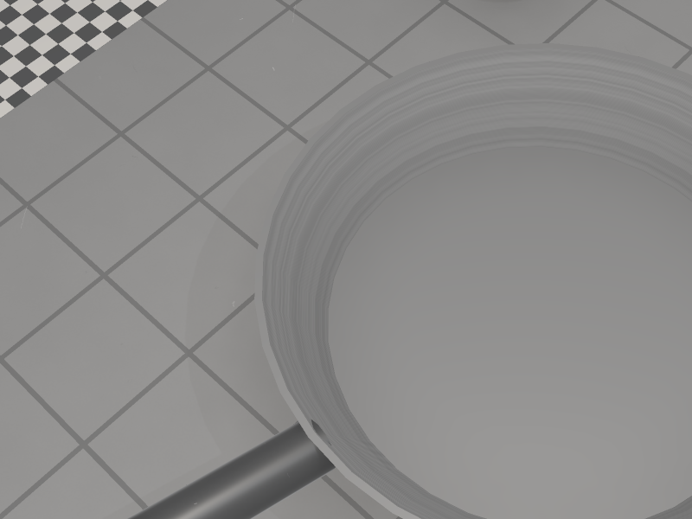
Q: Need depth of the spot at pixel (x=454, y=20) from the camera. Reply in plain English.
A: I'd say 22.5 inches.
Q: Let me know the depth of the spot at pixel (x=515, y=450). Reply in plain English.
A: Roughly 17.3 inches from the viewpoint.
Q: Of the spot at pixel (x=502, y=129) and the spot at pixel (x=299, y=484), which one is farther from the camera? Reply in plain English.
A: The spot at pixel (x=502, y=129) is the farther one.
